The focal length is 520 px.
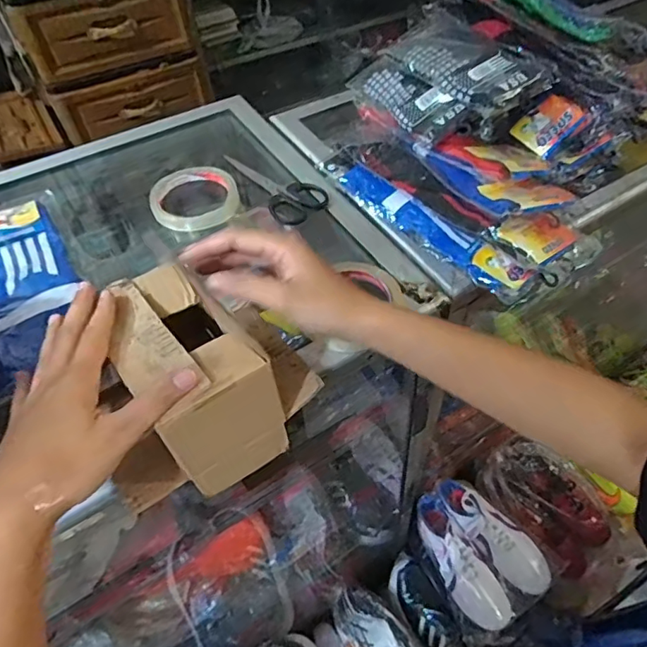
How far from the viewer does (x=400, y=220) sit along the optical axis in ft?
1.771

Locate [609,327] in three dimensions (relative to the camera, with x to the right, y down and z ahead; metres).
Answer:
(0.892, 0.010, 1.545)

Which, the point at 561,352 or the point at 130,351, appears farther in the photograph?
the point at 561,352

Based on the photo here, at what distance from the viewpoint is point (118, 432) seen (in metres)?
0.315

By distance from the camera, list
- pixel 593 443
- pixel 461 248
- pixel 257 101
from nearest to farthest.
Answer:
pixel 593 443 < pixel 461 248 < pixel 257 101

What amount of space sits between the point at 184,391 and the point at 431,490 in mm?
797

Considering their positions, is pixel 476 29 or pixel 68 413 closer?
pixel 68 413

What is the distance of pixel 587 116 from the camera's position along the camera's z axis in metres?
0.536

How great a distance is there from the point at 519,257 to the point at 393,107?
0.811 ft

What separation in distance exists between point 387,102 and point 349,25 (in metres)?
1.517

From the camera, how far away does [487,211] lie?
1.607ft

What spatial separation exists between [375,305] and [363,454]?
75.9 centimetres

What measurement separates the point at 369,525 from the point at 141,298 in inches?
34.40

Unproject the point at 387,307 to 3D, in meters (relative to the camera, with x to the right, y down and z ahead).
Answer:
(0.046, -0.011, 0.359)

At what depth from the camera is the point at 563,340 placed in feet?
4.286

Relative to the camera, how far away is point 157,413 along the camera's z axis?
32.3cm

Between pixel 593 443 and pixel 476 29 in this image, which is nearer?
pixel 593 443

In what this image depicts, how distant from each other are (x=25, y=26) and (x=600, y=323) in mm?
1740

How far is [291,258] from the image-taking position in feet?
1.178

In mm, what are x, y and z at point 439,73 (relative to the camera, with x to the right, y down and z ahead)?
(127, -270, 549)

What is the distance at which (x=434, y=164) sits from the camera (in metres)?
0.553

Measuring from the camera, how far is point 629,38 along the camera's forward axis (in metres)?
0.485

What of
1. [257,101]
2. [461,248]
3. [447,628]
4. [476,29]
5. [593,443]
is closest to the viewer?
[593,443]
